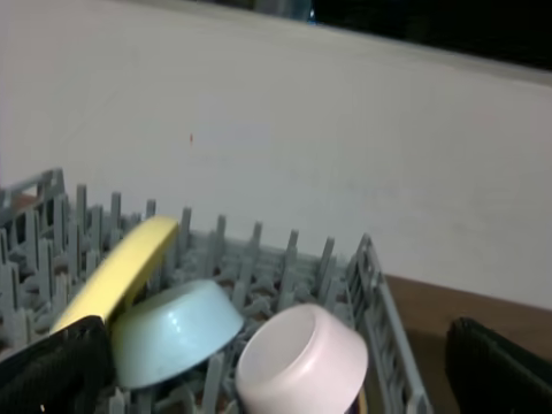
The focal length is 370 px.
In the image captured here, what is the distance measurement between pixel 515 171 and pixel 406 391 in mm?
452

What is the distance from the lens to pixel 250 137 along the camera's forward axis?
0.616 metres

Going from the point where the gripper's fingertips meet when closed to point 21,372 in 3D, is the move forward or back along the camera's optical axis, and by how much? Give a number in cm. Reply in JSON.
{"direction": "back", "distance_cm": 2.8}

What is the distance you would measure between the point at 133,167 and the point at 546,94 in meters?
0.667

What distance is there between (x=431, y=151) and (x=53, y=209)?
584mm

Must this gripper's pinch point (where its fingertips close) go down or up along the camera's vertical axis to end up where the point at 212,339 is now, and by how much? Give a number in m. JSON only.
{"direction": "down", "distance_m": 0.072}

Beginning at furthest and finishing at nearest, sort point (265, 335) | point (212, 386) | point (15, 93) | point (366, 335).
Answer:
point (15, 93)
point (366, 335)
point (265, 335)
point (212, 386)

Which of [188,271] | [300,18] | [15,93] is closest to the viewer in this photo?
[188,271]

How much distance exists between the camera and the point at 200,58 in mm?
584

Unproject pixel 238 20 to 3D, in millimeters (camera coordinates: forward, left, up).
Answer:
(562, 57, 283)

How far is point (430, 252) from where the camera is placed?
65.0 cm

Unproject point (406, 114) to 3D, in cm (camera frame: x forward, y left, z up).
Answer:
(58.3, -20.3, 14.4)

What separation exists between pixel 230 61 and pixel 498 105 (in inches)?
16.38

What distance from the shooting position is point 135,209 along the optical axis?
2.211 ft

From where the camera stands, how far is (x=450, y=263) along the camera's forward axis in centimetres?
65.4

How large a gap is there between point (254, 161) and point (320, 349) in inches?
15.51

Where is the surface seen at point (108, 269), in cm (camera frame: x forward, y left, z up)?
(22.5, 10.2, -3.8)

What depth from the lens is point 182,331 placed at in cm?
29.0

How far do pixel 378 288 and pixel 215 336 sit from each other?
0.218m

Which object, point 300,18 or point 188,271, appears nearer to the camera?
point 188,271

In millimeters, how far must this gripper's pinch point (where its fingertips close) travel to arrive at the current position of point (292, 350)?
213

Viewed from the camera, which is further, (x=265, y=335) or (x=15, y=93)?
(x=15, y=93)

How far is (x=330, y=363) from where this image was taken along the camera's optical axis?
283 mm

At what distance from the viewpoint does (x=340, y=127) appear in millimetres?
598

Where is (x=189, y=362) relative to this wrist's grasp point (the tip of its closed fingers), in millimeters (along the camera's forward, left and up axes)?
(189, 65, -85)

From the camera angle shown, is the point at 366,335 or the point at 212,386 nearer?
the point at 212,386

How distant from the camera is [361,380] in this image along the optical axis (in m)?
0.285
